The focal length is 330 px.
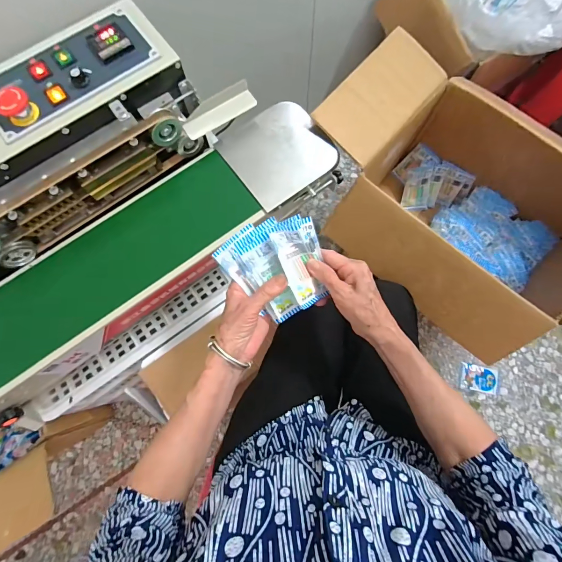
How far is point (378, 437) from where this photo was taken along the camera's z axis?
0.43 m

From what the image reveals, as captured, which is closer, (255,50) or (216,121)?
(216,121)

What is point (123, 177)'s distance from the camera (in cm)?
50.8

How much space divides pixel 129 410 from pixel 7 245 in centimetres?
56.1

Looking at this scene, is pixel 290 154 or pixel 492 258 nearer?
pixel 290 154

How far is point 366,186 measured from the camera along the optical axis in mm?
537

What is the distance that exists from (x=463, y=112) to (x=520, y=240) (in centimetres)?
29.8

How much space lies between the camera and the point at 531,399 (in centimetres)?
85.0

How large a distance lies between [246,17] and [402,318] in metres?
0.70

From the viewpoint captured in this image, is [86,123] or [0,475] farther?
[0,475]

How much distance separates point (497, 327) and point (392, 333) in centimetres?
28.5

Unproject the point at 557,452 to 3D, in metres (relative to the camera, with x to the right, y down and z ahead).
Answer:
(0.705, 0.438, 0.821)

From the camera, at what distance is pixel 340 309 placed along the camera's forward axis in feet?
1.23

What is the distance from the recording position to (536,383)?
2.816 feet

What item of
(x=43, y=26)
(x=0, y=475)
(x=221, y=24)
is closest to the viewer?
(x=43, y=26)

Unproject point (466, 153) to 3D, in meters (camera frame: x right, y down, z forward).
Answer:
(0.399, -0.275, 0.696)

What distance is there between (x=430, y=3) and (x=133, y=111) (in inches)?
25.83

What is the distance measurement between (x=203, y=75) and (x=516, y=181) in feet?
2.29

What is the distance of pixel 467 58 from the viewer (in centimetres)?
68.6

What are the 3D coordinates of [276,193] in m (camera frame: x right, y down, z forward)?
(-0.007, -0.143, 0.535)

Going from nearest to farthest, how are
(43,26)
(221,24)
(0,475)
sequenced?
(43,26) → (0,475) → (221,24)

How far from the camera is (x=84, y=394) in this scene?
610 mm

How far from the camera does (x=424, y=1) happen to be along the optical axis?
0.68 metres
